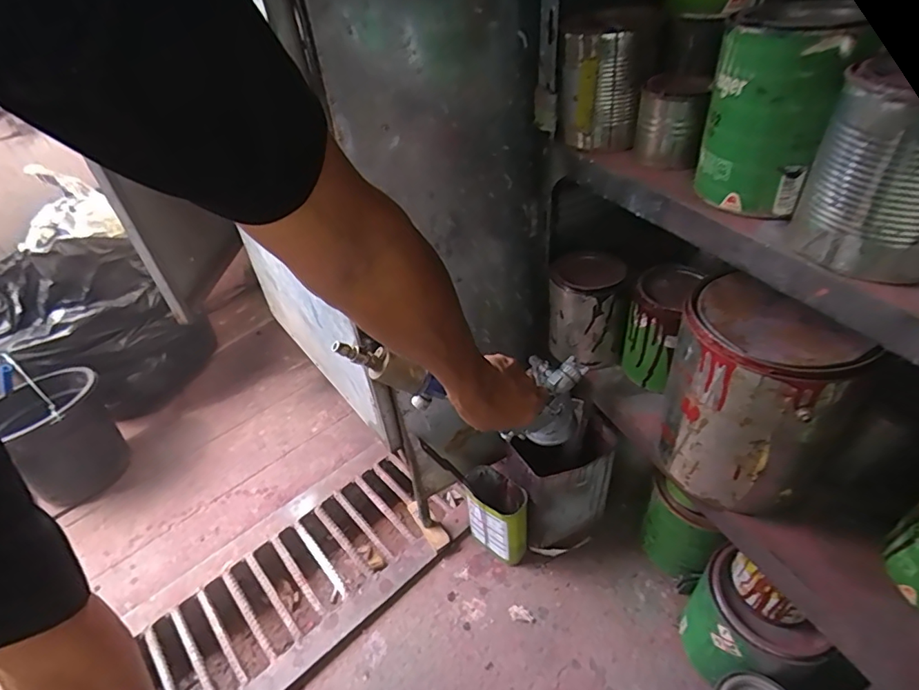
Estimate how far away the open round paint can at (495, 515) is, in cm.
90.2
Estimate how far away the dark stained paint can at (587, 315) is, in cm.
68.0
